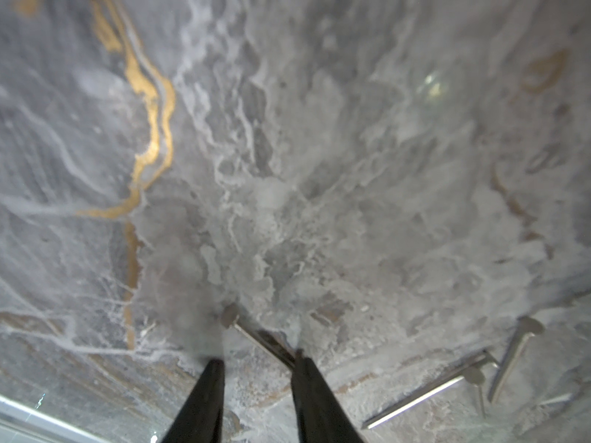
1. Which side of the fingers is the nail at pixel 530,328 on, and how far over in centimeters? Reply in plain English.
11 cm to the right to line up with the nail at pixel 530,328.
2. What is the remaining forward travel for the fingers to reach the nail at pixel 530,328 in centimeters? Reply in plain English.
Something like 1 cm.
